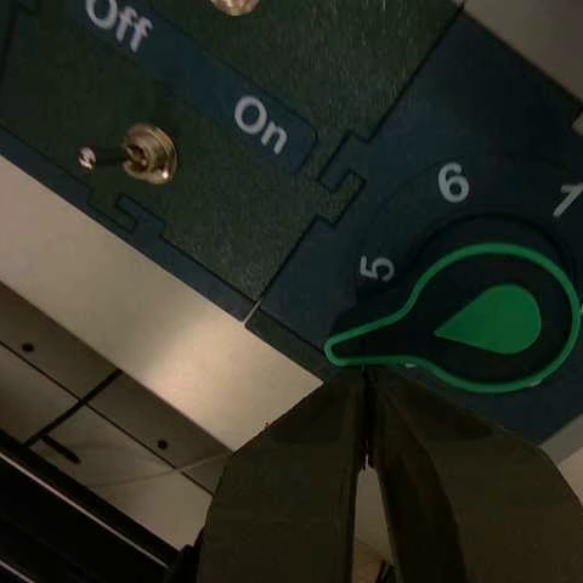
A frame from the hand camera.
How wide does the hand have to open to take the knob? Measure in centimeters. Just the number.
4
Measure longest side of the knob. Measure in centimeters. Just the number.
6
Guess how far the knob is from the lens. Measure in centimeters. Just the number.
13
